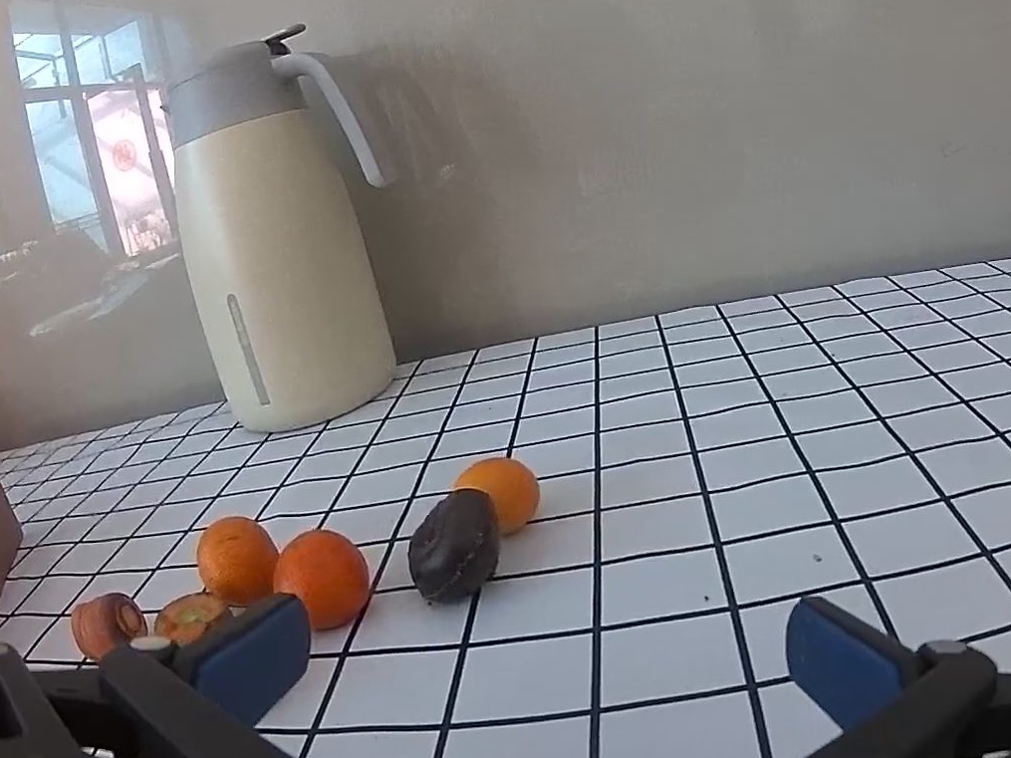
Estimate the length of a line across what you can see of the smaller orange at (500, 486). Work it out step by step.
Actual span: about 3.3 cm
Edge pixels: (474, 463), (533, 516)
Span in the image = sqrt((533 - 474)^2 + (516 - 463)^2) = 79 px
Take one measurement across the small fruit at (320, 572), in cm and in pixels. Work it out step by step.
Actual span: about 3.8 cm
Edge pixels: (290, 542), (359, 612)
Span in the image = sqrt((359 - 290)^2 + (612 - 542)^2) = 98 px
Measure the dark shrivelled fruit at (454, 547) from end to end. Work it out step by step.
Actual span: about 4.1 cm
Edge pixels: (454, 491), (454, 600)
Span in the image = 600 - 491 = 109 px
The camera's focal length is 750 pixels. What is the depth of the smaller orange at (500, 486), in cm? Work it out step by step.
Distance from the camera = focal length * actual span / span in the image = 750 * 3.3 / 79 = 31.3 cm
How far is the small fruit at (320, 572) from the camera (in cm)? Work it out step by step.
Distance from the camera = focal length * actual span / span in the image = 750 * 3.8 / 98 = 29.1 cm
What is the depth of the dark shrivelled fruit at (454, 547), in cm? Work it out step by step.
Distance from the camera = focal length * actual span / span in the image = 750 * 4.1 / 109 = 28.2 cm
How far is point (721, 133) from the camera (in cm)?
53.2
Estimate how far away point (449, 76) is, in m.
0.528
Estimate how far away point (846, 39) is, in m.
0.493
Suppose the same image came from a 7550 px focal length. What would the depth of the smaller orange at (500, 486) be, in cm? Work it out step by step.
Distance from the camera = focal length * actual span / span in the image = 7550 * 3.3 / 79 = 315.4 cm
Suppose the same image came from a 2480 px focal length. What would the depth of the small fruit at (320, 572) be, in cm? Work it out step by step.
Distance from the camera = focal length * actual span / span in the image = 2480 * 3.8 / 98 = 96.2 cm
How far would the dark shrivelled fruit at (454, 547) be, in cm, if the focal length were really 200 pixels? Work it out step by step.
Distance from the camera = focal length * actual span / span in the image = 200 * 4.1 / 109 = 7.5 cm
